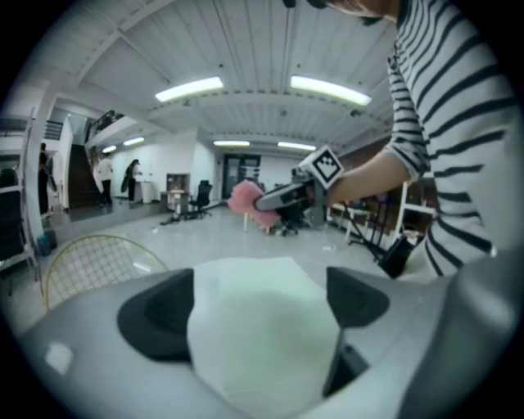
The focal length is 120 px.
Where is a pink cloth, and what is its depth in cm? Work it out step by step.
Pixel: (246, 192)
Edges: (234, 187), (272, 225)
Apparent size = sqrt((272 - 234)**2 + (225 - 187)**2) = 54 px
True size ~ 11.7 cm
Depth = focal length * true size / apparent size = 120 * 11.7 / 54 = 26.0 cm
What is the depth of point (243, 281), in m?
0.281
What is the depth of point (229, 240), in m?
2.184
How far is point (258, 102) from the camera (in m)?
1.923
